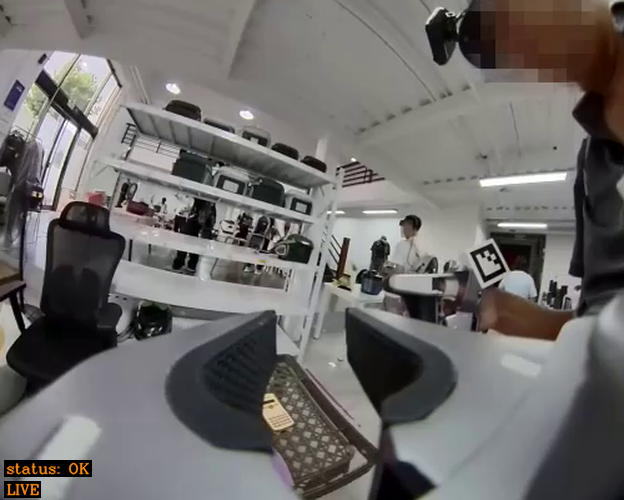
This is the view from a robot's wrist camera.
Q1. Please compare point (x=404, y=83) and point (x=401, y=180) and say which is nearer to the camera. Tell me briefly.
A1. The nearer one is point (x=404, y=83).

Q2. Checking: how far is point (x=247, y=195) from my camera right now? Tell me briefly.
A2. About 1.51 m from the camera.

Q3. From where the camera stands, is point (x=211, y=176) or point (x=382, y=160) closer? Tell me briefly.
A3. Looks like point (x=211, y=176).

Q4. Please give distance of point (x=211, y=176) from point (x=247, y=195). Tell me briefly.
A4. 0.34 m or so.

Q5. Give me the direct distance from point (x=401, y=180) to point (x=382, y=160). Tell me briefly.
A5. The distance is about 0.66 m.

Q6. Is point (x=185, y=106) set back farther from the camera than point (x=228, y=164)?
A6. no

